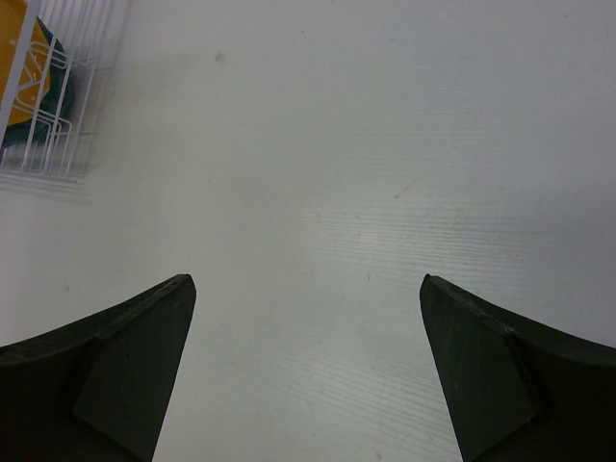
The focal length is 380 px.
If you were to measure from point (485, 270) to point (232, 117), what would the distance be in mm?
287

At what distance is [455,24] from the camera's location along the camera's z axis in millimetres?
302

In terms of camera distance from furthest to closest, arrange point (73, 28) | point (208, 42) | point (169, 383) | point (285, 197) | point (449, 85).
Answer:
point (73, 28) → point (208, 42) → point (285, 197) → point (449, 85) → point (169, 383)

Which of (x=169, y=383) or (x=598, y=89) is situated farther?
(x=598, y=89)

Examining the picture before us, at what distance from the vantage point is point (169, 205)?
0.426 metres

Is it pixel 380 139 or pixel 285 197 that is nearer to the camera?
pixel 380 139

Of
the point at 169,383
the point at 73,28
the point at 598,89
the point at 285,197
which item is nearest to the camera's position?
the point at 169,383

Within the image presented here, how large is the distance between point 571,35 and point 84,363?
336mm

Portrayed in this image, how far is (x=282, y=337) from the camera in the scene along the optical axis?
0.328m

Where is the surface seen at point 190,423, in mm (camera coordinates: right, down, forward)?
(-110, 186, 360)

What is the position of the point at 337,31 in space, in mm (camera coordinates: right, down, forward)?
(31, -187, 356)

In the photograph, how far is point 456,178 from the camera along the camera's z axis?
28.1 centimetres

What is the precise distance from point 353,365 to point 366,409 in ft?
0.107

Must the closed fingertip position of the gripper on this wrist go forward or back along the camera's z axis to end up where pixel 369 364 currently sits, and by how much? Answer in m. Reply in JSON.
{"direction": "forward", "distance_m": 0.139}

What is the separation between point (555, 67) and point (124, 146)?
0.465 metres

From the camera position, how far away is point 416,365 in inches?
10.71

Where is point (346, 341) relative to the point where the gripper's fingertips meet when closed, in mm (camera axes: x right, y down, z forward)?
(33, 68, 151)

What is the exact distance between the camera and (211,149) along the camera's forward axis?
0.409 m

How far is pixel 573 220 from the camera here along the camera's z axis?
241mm

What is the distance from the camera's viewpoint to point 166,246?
416mm

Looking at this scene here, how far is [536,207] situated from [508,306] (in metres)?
0.069

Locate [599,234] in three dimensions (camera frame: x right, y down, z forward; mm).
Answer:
(184, 3, 233)

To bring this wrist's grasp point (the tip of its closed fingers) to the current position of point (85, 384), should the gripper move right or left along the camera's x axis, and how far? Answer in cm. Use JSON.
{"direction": "left", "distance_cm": 4.6}

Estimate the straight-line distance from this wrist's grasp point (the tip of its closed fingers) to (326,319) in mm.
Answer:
172

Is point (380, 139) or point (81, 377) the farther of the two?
point (380, 139)

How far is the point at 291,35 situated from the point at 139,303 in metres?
0.352

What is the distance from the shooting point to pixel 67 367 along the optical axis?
0.072m
